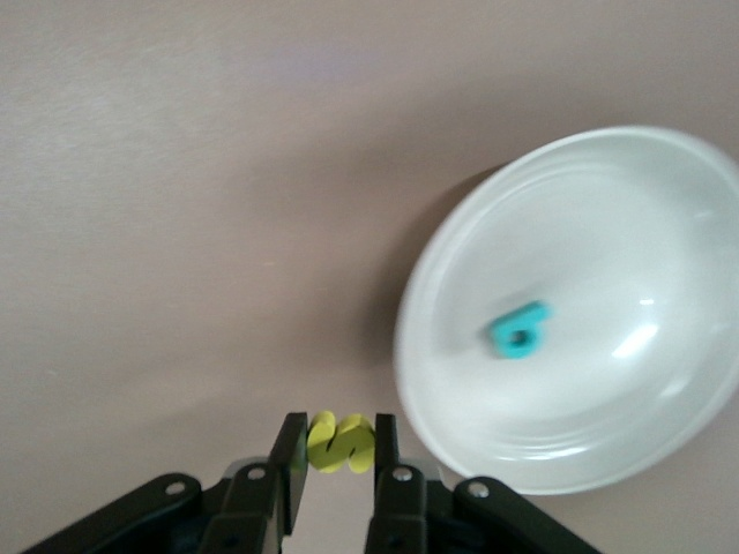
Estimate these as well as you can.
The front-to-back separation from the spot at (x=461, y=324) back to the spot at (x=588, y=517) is 0.064 m.
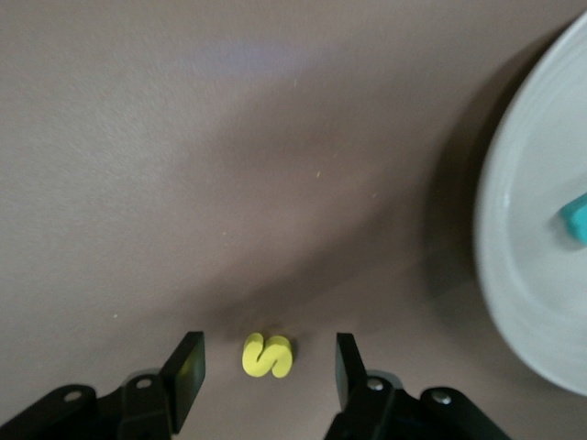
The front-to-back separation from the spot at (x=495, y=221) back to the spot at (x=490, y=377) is 0.033 m.
